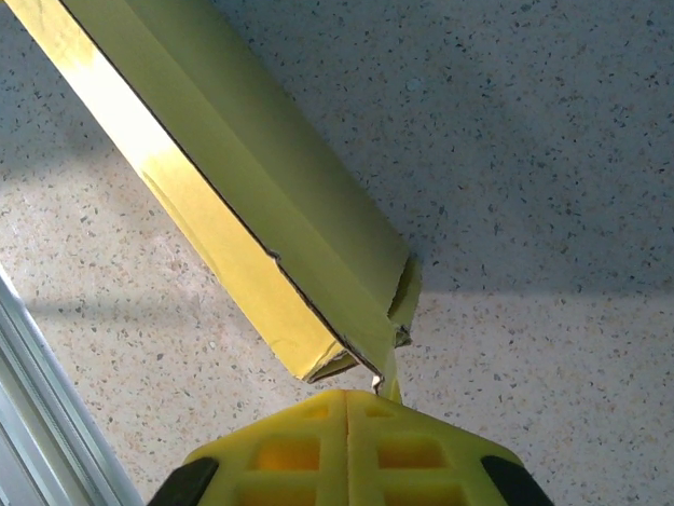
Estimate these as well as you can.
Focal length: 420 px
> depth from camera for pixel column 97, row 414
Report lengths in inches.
Roughly 10.6 in
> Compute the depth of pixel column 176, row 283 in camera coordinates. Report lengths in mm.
Roughly 260 mm
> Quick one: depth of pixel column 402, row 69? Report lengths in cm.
Roughly 23.7 cm
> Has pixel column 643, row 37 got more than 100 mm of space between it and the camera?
Yes
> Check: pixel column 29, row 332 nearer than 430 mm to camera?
Yes
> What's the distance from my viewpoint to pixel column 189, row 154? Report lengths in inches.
Roughly 4.0 in
